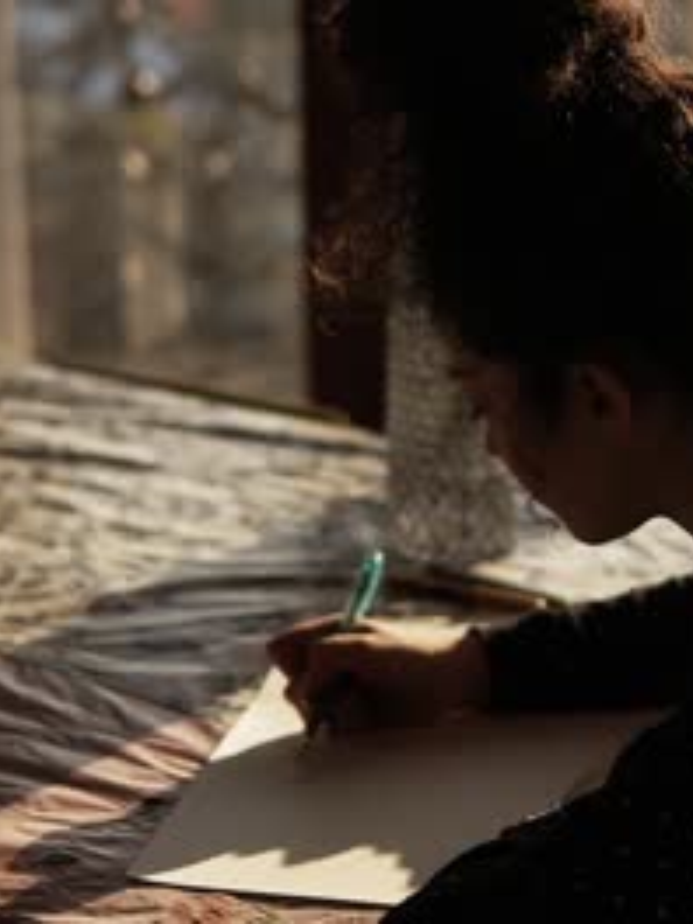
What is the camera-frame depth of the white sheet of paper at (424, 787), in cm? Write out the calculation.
Edges: (134, 874), (648, 715)
Real size parallel to the image plane ≈ 31.7 cm
Apparent size = √((648 − 134)² + (874 − 715)²) = 538 px
Focal length ≈ 2150 px
Depth = focal length × real size / apparent size = 2150 × 31.7 / 538 = 126.7 cm
